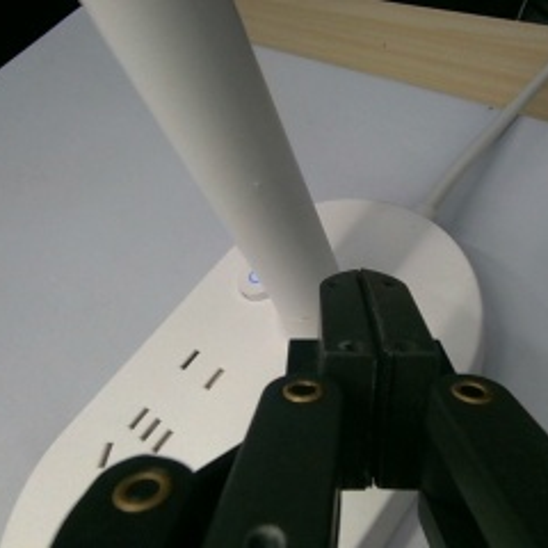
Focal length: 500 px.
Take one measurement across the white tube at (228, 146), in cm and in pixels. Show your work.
True size ~ 2.0 cm
Edges: (190, 171), (277, 116)
Apparent size = sqrt((277 - 190)**2 + (171 - 116)**2) = 103 px
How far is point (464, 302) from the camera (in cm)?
14.9
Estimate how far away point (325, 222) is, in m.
0.181
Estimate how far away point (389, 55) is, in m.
0.304
